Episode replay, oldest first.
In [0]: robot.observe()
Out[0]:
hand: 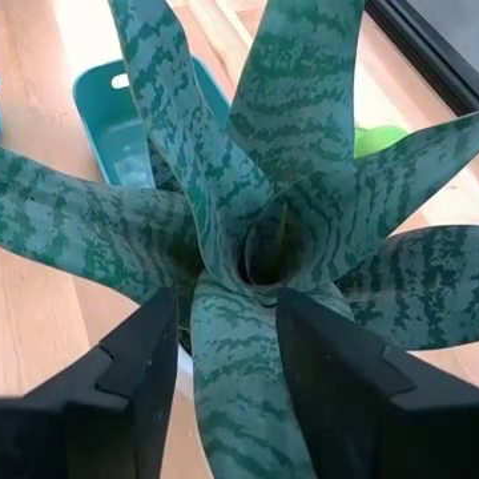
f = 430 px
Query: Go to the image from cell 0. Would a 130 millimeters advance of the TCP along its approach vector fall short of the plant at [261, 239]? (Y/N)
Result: N
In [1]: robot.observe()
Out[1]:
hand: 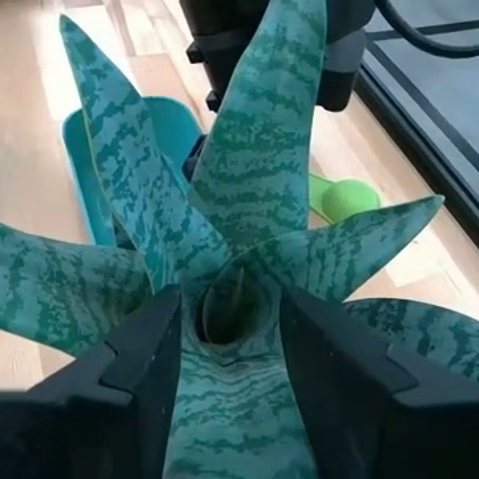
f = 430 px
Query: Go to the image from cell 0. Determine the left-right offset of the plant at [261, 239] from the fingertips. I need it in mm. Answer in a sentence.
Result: It's 15 millimeters right.
